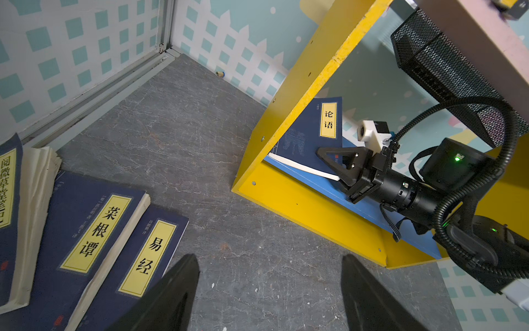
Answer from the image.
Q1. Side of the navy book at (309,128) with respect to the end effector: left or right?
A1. right

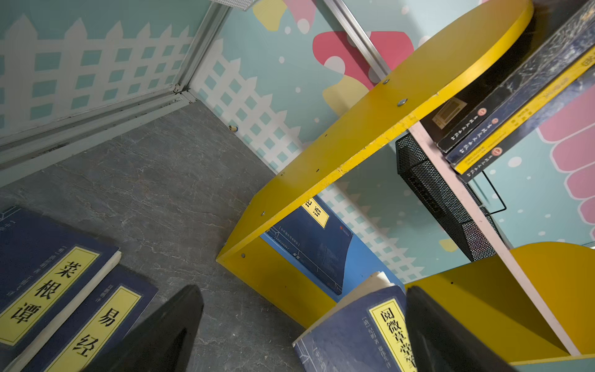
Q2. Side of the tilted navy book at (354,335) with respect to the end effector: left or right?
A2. right

